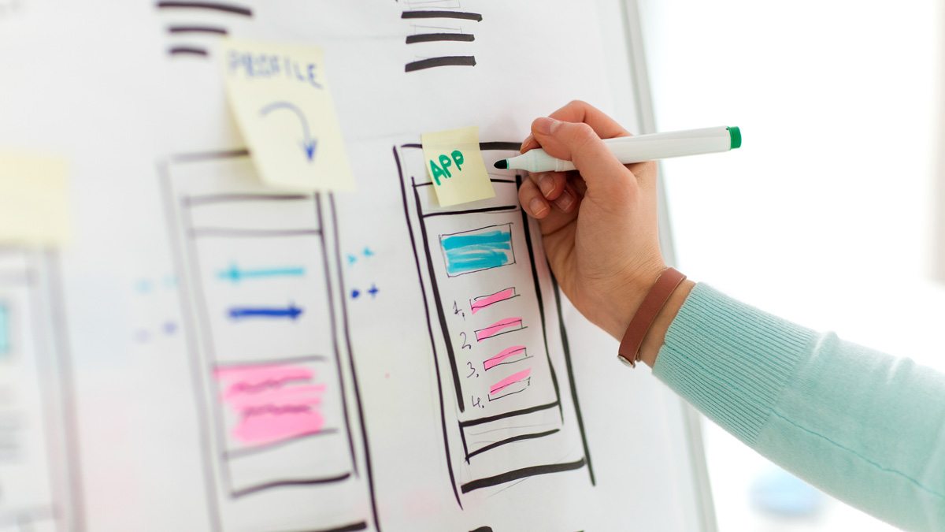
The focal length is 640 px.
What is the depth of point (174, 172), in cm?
23.5
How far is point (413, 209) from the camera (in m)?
0.29
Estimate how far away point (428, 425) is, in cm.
28.7
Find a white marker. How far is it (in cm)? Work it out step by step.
Location: (641, 149)
Edges: (495, 165), (741, 135)
Size in pixels = sqrt((741 - 495)^2 + (165 - 135)^2) = 248 px
Actual size ≈ 12.7 cm
Depth = focal length * actual size / size in pixels = 640 * 12.7 / 248 = 32.8 cm
